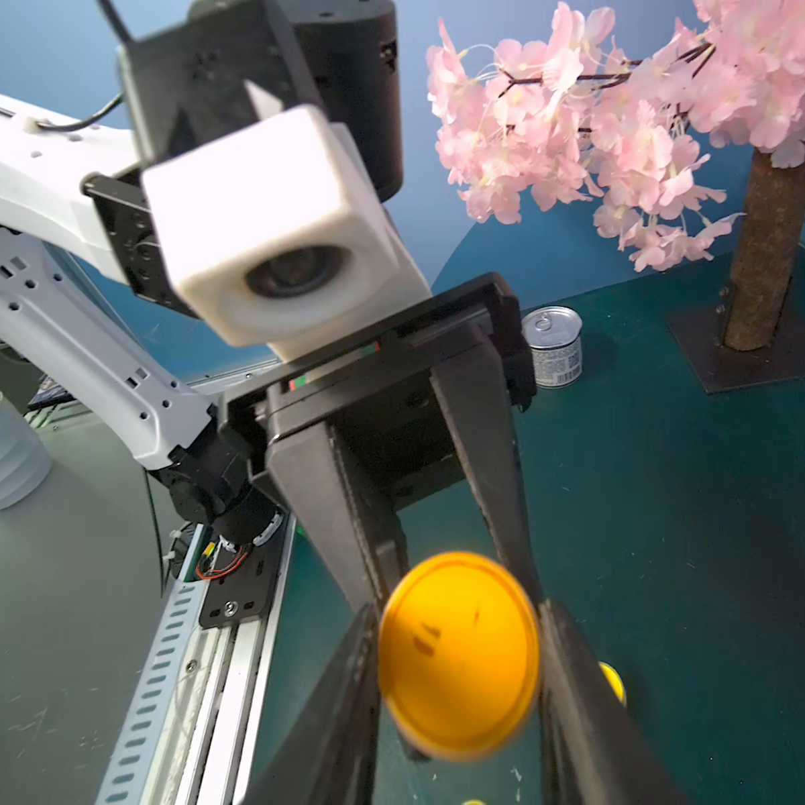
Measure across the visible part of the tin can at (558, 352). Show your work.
True size ≈ 9.9 cm
Edges: (547, 306), (567, 384)
Apparent size = √((567 − 547)² + (384 − 306)²) = 81 px
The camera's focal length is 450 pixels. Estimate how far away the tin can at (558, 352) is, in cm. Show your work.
Depth = focal length × true size / apparent size = 450 × 9.9 / 81 = 55.0 cm
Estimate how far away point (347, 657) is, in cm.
7.7
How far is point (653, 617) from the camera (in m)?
0.360
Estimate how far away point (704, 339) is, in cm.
56.0
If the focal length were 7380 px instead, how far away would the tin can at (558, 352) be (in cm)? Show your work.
Depth = focal length × true size / apparent size = 7380 × 9.9 / 81 = 902.0 cm
